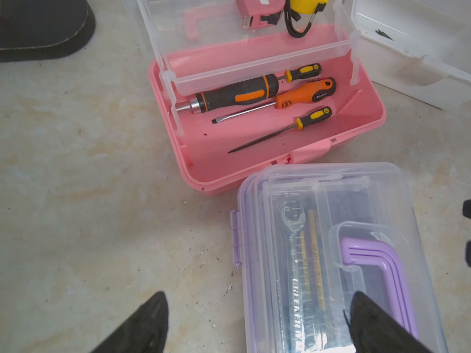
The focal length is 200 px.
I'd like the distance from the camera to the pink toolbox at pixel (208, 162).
27.4 centimeters
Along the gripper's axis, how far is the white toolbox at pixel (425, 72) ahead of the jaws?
28.1 centimeters
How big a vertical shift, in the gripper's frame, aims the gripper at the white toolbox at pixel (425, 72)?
up by 9.1 centimeters
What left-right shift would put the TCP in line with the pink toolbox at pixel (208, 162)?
left by 6.0 centimeters
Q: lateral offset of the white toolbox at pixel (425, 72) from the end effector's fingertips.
right by 26.4 centimeters
